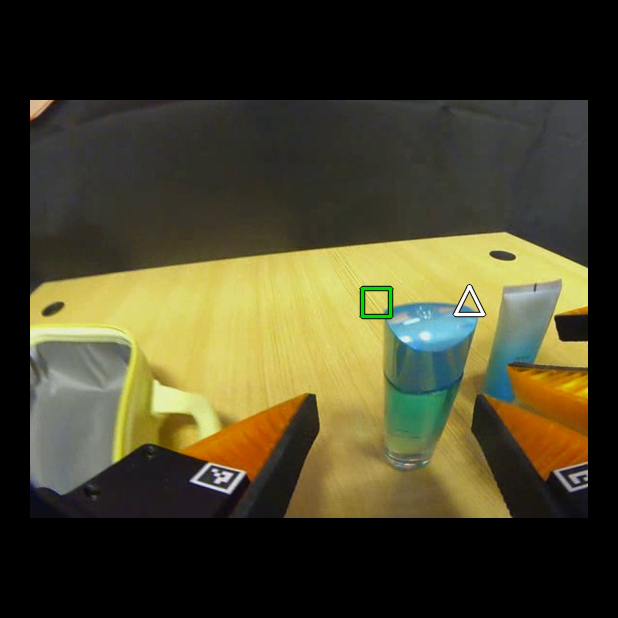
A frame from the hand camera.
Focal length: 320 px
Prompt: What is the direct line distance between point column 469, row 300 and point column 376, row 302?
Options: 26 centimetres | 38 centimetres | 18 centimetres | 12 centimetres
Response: 12 centimetres

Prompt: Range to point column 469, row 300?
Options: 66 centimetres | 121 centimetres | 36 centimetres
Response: 36 centimetres

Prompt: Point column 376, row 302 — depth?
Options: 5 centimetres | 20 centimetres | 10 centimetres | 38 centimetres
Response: 38 centimetres

